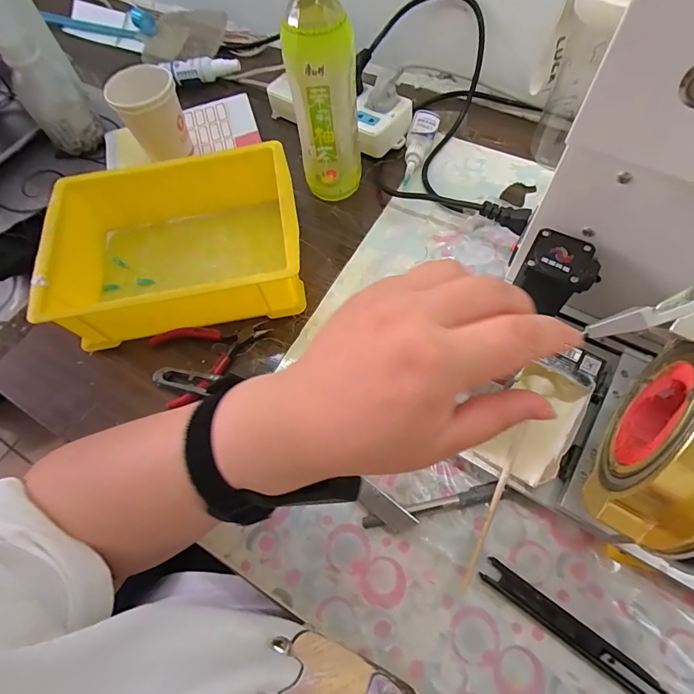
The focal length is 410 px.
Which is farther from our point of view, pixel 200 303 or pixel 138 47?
pixel 138 47

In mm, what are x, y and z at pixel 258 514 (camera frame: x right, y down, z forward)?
(-47, 89, 216)

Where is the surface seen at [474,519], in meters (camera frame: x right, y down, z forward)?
(0.102, 0.138, 0.326)

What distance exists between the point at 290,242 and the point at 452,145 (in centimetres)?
27.8

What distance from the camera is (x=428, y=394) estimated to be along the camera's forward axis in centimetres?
15.8

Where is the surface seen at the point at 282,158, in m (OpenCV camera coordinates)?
(-0.067, -0.195, 0.420)

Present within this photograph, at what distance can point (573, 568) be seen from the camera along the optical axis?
0.31m

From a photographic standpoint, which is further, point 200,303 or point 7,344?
point 7,344

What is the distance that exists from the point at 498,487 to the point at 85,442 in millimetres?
291

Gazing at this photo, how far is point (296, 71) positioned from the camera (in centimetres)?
35.4

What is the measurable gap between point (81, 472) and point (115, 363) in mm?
186

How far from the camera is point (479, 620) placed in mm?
297

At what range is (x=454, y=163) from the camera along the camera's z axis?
1.625 feet

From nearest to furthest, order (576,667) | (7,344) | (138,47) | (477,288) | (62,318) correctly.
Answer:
(477,288), (576,667), (62,318), (7,344), (138,47)

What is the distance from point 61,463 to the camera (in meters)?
0.25

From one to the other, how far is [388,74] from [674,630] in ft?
1.89

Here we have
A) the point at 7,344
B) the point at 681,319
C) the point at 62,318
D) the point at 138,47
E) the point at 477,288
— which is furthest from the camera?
the point at 138,47

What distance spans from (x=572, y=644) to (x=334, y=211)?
17.66 inches

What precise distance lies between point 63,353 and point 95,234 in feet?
0.47

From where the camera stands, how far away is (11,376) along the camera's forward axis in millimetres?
421

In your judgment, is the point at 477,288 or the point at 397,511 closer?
the point at 477,288

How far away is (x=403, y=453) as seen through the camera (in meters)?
0.17

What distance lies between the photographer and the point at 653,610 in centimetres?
29.7
